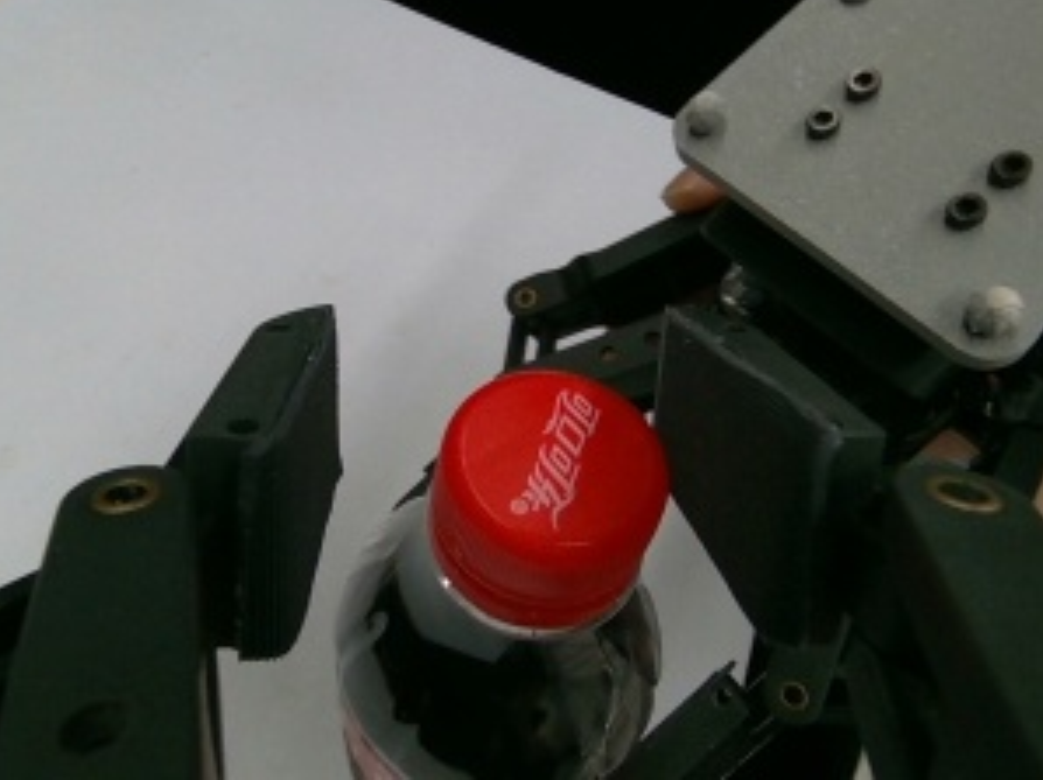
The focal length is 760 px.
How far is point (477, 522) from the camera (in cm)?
10.2
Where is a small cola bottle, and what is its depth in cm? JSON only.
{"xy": [495, 631], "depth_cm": 11.7}
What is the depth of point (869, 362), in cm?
12.8
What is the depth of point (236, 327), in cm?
32.9
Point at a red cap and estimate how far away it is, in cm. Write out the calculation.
Position in the image: (547, 477)
Edges: (504, 621), (585, 379)
Span in the image = sqrt((585 - 504)^2 + (621 - 379)^2) = 255 px
Physical span ≈ 3.8 cm
Depth = focal length * physical span / span in the image = 760 * 3.8 / 255 = 11.3 cm
